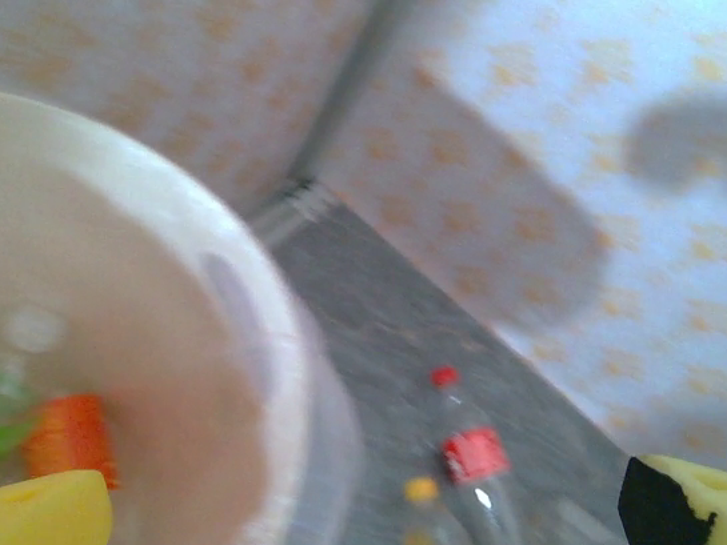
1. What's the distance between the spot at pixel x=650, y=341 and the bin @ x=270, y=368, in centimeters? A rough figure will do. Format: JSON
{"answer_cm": 57}
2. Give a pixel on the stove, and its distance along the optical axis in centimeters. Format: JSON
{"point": null, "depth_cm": null}
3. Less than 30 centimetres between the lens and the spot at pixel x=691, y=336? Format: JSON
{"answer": false}
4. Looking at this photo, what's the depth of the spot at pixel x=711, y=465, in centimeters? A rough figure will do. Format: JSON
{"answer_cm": 69}
